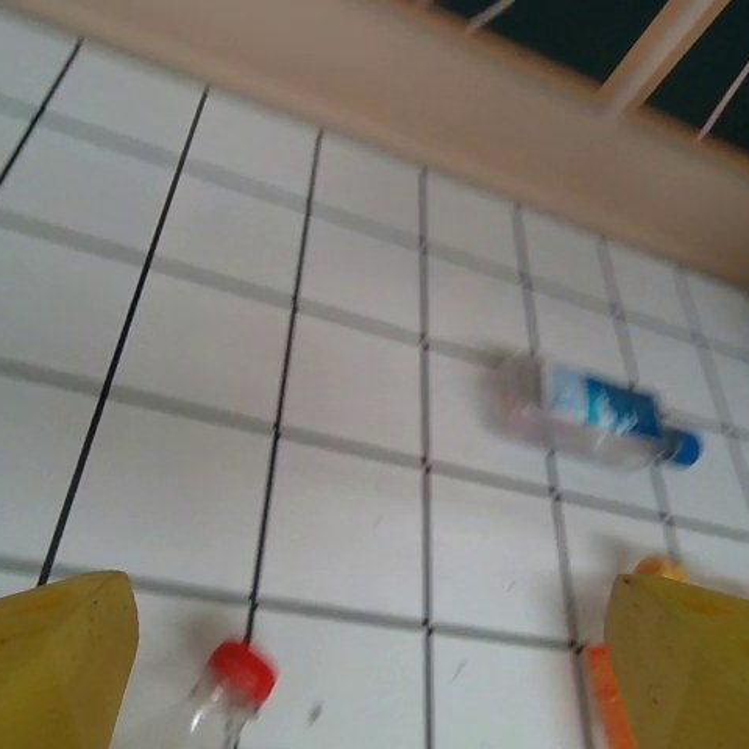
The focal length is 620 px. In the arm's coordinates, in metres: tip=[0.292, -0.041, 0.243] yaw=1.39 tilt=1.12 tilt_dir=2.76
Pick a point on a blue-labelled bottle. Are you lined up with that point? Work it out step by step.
Blue-labelled bottle: pixel (592, 415)
Spot straight below the gripper: (159, 738)
Error right in the picture ≈ 0.233 m
Error up in the picture ≈ 0.190 m
Picture right, in the arm's axes = (cos(yaw), sin(yaw)) = (cos(1.39), sin(1.39)) = (0.180, 0.984)
Picture up, in the arm's axes = (-sin(yaw), cos(yaw)) = (-0.984, 0.180)
Move = error right · picture right + error up · picture up = 0.233 · (0.180, 0.984) + 0.190 · (-0.984, 0.180) = (-0.145, 0.263) m
Goal = tip + move = (0.292, -0.041) + (-0.145, 0.263) = (0.147, 0.222) m
Distance to move = √((-0.145)² + 0.263²) = 0.300 m
Lined up (within 0.02 m)? 0.300 ≥ 0.02, so no
